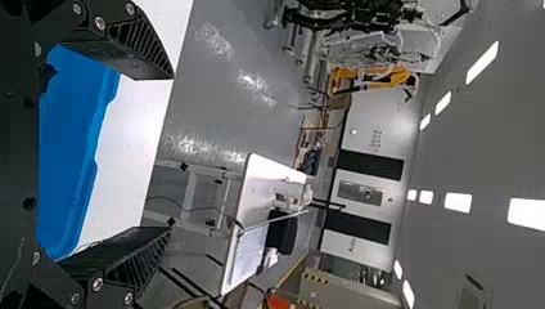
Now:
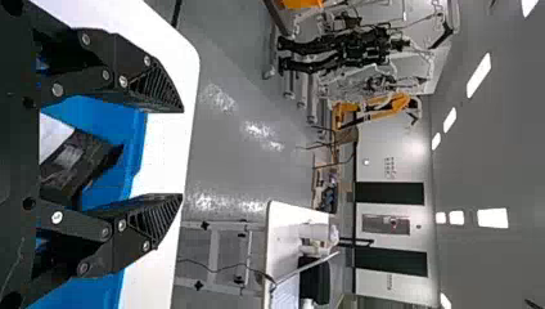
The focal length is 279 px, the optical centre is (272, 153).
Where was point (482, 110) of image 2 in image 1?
[476, 98]
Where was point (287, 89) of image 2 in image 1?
[288, 43]
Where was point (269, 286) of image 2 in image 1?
[237, 231]
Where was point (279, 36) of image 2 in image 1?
out of view
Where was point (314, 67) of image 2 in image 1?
[319, 25]
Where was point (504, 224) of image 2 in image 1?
[466, 209]
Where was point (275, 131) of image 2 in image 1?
[269, 86]
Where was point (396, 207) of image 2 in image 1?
[373, 179]
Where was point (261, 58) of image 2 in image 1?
[266, 4]
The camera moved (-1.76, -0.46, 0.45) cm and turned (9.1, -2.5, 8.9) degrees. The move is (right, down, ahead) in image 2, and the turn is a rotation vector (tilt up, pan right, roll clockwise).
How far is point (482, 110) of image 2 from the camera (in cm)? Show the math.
In image 1: (476, 98)
Lens distortion: small
With the camera's turn undone = (476, 98) rotated by (-9.1, 2.5, -8.9) degrees = (482, 110)
Disparity in x = 482 - 482 = 0 px, too small to triangulate
Depth ≈ 459.0 cm
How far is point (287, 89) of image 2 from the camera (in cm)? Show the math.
In image 1: (288, 43)
Lens distortion: small
With the camera's turn undone = (288, 43) rotated by (-9.1, 2.5, -8.9) degrees = (286, 89)
Disparity in x = 286 - 287 = -1 px, too small to triangulate
Depth ≈ 338.1 cm
